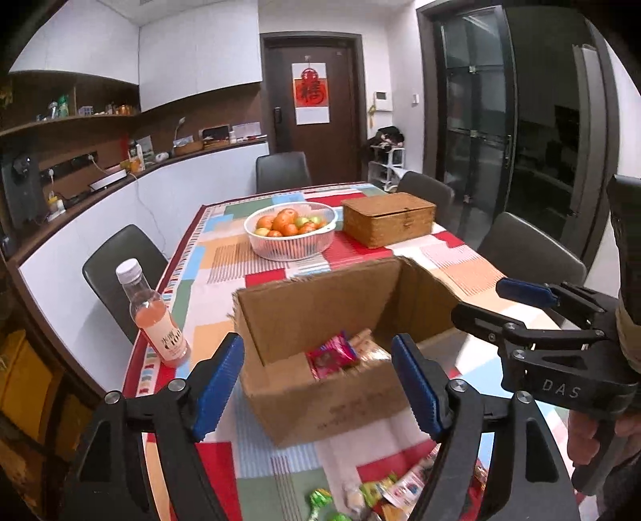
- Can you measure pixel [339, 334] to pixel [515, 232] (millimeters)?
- Roughly 641 millimeters
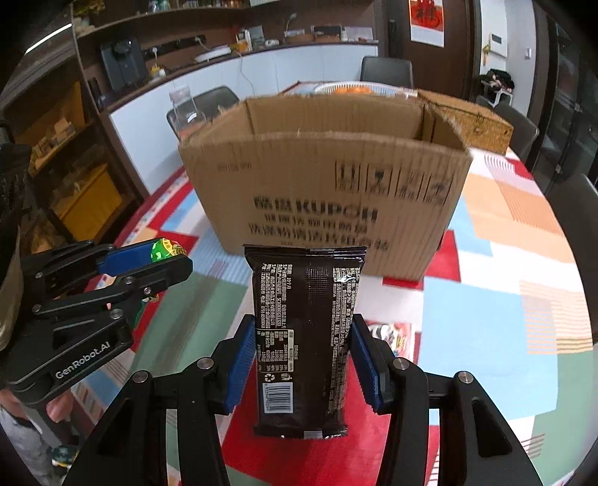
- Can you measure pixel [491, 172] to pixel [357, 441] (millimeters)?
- Roughly 532 millimeters
